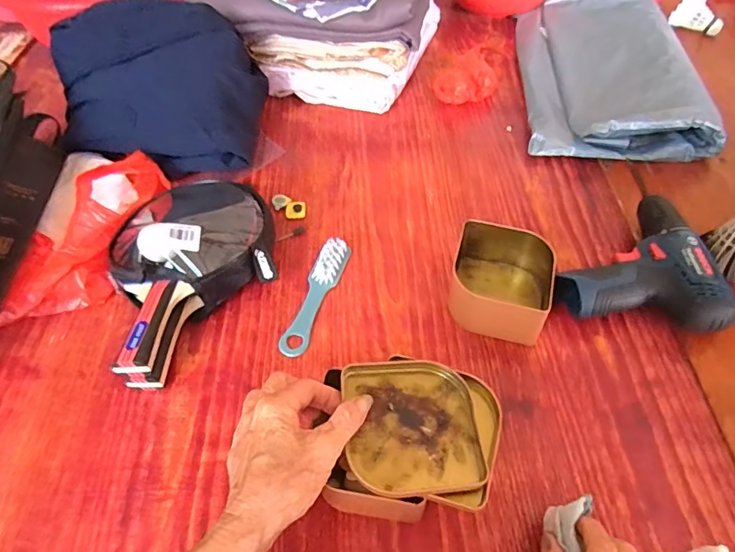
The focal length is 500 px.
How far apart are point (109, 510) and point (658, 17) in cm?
98.0

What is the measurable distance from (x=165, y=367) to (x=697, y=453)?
0.487 meters

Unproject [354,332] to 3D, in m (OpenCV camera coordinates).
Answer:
(-0.012, 0.058, 0.518)

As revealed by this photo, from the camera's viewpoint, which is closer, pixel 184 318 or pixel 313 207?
pixel 184 318

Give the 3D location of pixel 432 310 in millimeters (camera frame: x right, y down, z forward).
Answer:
(69, 36, 528)

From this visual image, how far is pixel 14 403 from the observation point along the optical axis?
1.614ft

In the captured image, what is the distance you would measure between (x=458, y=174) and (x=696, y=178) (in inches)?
12.10

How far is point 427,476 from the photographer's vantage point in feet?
1.165

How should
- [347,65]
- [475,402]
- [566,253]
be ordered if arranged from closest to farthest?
1. [475,402]
2. [566,253]
3. [347,65]

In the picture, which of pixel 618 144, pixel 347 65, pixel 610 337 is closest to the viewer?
pixel 610 337

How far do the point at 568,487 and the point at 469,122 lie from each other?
1.648 ft

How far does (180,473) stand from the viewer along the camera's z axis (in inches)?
17.48

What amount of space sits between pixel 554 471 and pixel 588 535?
8.0 cm

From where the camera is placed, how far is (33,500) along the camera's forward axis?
0.435 m

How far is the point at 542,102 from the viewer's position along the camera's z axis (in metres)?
0.691

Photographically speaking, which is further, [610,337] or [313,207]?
[313,207]

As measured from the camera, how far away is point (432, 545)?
39.2 centimetres

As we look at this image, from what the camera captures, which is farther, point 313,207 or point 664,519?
point 313,207

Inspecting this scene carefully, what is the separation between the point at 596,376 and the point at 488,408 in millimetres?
148

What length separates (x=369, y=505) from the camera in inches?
16.12

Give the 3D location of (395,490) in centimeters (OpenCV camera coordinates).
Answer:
(2.0, 15.0, 35.0)

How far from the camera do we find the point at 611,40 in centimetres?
77.1

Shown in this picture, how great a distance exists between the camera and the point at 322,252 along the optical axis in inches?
22.28
